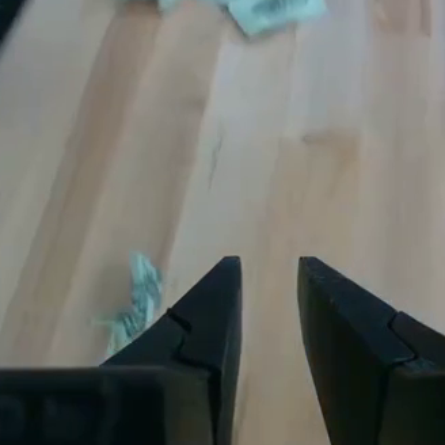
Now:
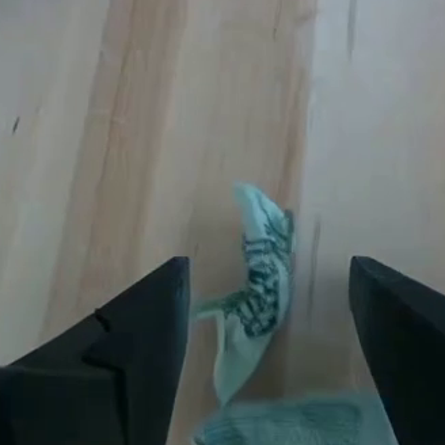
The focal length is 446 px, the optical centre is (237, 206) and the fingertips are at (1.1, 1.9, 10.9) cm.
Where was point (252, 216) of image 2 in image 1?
[138, 270]
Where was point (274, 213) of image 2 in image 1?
[151, 271]
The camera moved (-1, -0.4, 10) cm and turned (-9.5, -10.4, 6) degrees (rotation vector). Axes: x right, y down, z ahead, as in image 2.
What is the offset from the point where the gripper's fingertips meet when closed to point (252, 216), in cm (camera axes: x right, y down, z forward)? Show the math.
Same point in image 1: (138, 270)
Lens distortion: small
Without the rotation = (138, 270) rotated by (9.5, 10.4, -6) degrees = (224, 200)
Parallax in x = 224 - 252 = -28 px
Pixels from centre = 224 - 237 = -13 px
Depth = (focal length · move right - pixels from centre · move ahead) / parallax = (446 · (-1) - (-13) · 10) / (-28) = (-446 - (-130)) / (-28) = -316 / (-28) = 11.3 cm
Right of the camera = (x - centre x) · depth / focal length = (252 - 237) · 11.3 / 446 = 0.4 cm
Down from the camera = (y - centre y) · depth / focal length = (216 - 206) · 11.3 / 446 = 0.3 cm
From the fingertips = (right, down, depth) - fingertips = (0.4, 0.3, 11.3) - (1.1, 1.9, 10.9) = (-0.7, -1.6, 0.4) cm
Between the fingers? maybe
